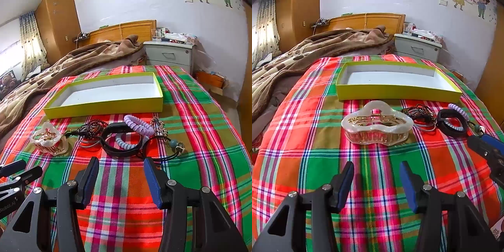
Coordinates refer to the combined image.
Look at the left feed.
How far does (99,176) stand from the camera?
0.145 m

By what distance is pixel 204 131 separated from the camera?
0.179 meters

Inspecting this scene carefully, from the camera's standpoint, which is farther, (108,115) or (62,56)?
(62,56)

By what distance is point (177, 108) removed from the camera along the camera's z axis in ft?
0.758

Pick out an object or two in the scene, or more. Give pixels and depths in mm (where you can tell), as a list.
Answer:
- black band (121,142)
- empty yellow box (105,109): 234 mm
- blue bead (171,144): 160 mm

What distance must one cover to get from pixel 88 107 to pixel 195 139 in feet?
0.688

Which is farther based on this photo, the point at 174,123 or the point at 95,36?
the point at 95,36

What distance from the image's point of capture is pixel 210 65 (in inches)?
32.28

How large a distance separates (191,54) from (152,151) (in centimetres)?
89.5

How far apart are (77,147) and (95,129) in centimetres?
4.4

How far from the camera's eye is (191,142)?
16.8 cm

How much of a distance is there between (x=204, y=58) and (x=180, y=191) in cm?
123.5

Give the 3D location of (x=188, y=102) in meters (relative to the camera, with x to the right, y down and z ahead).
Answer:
(0.143, -0.054, 0.243)

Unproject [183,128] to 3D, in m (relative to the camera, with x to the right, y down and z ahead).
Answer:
(0.100, 0.004, 0.192)

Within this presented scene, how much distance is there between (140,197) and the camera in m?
0.119

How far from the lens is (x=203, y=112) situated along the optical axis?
21.4 centimetres

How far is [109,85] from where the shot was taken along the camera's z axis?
1.131 ft

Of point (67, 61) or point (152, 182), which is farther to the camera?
point (67, 61)
